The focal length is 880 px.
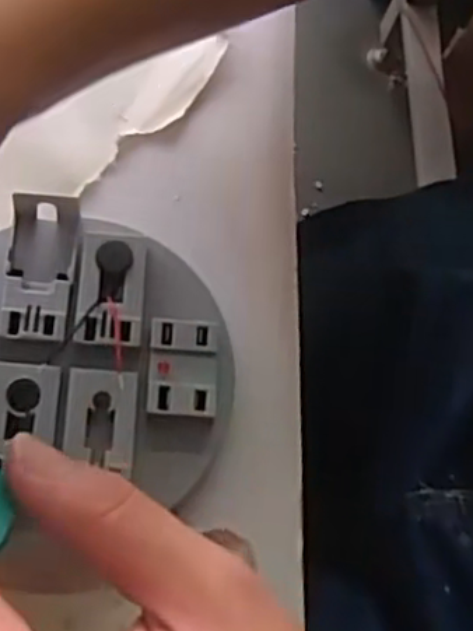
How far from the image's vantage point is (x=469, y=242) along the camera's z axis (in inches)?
17.99

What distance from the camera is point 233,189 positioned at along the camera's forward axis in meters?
0.32

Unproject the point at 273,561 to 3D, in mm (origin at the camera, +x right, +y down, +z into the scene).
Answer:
(10, 72, 278)

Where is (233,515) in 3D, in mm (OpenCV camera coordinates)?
(-2, 59, 278)

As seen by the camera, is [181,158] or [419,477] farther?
[419,477]

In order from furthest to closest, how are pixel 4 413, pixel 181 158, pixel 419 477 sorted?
pixel 419 477 > pixel 181 158 > pixel 4 413

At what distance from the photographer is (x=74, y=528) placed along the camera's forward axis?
220 millimetres

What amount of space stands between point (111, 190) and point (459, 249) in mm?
209

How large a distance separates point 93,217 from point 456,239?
223 mm

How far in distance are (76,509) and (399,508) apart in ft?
0.73

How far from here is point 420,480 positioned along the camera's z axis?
41.4 centimetres

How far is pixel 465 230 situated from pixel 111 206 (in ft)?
0.73

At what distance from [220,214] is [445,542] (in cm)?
18.3

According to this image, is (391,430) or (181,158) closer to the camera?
(181,158)

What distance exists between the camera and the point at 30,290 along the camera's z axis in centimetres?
27.8

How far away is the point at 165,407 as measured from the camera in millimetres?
270

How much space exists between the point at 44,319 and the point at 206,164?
0.296 ft

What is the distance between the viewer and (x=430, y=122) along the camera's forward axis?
3.574 feet

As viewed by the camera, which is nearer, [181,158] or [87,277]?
[87,277]

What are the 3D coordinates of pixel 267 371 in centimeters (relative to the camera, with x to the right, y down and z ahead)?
(0.9, 1.7, 29.8)

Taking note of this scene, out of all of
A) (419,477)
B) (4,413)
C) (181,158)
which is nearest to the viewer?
(4,413)

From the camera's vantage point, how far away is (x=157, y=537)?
219mm

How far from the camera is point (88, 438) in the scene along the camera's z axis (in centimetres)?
26.6
